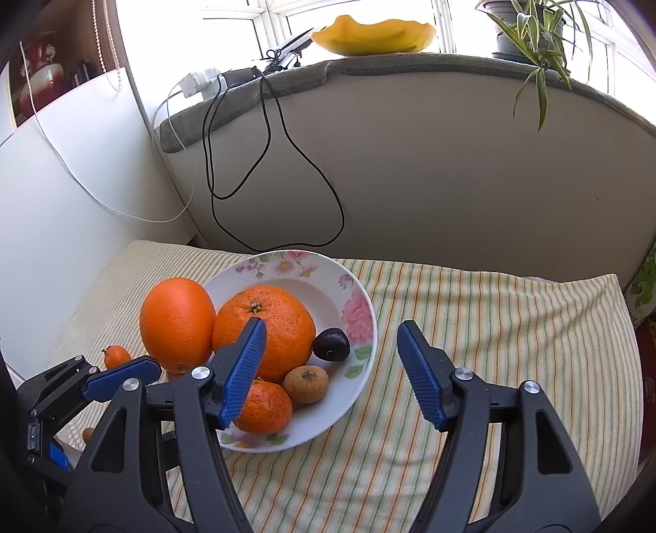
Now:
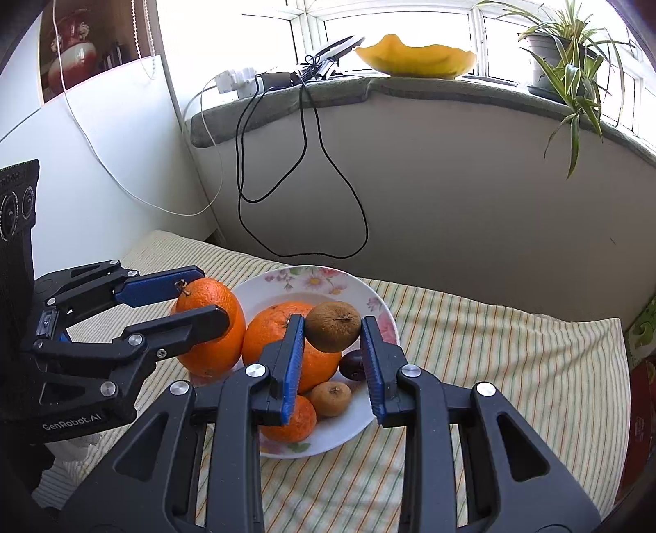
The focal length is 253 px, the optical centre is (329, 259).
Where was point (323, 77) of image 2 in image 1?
[285, 68]
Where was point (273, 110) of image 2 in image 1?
[236, 106]
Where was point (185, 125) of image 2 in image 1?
[154, 132]
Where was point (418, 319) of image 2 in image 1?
[397, 293]
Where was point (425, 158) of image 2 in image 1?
[391, 133]
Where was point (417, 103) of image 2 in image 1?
[377, 79]
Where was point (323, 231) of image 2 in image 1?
[299, 221]
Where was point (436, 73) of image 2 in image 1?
[395, 48]
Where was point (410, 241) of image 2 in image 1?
[387, 220]
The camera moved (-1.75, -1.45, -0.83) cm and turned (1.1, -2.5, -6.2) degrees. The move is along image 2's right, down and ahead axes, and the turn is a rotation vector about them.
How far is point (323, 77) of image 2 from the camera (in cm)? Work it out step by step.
In image 1: (285, 68)
Lens distortion: too large to triangulate
Depth ≈ 41.0 cm
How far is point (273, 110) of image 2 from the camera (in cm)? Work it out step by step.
In image 1: (236, 106)
Lens distortion: too large to triangulate
Depth ≈ 36.0 cm
